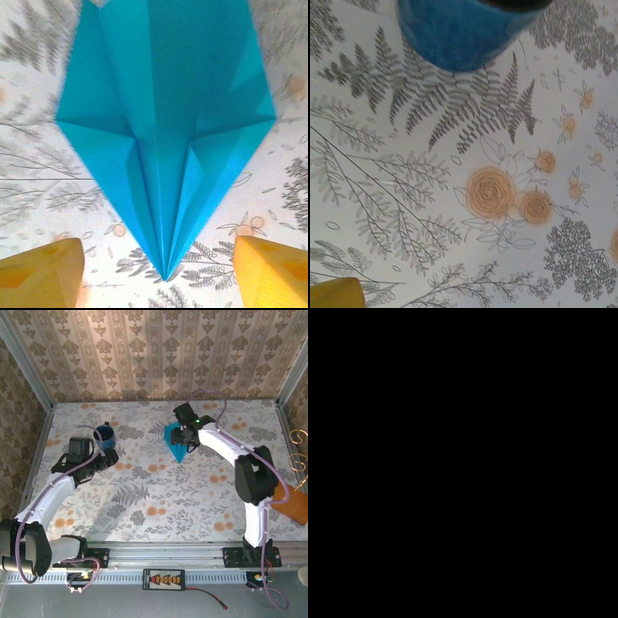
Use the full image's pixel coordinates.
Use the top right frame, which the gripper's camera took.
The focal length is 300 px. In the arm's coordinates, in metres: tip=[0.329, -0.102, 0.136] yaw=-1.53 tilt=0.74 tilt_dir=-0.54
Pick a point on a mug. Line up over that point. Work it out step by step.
Mug: at (464, 31)
Going straight down, the gripper lands at: (429, 256)
Error right in the picture ≈ 0.005 m
Error up in the picture ≈ 0.133 m
Picture right, in the arm's axes = (cos(yaw), sin(yaw)) = (cos(-1.53), sin(-1.53)) = (0.041, -0.999)
Picture up, in the arm's axes = (-sin(yaw), cos(yaw)) = (0.999, 0.041)
Move = error right × picture right + error up × picture up = 0.005 × (0.041, -0.999) + 0.133 × (0.999, 0.041) = (0.133, 0.000) m
Goal = tip + move = (0.329, -0.102) + (0.133, 0.000) = (0.462, -0.102) m
Distance to move = √(0.133² + 0.000²) = 0.133 m
Lined up before the move (within 0.02 m)? 0.133 ≥ 0.02, so no
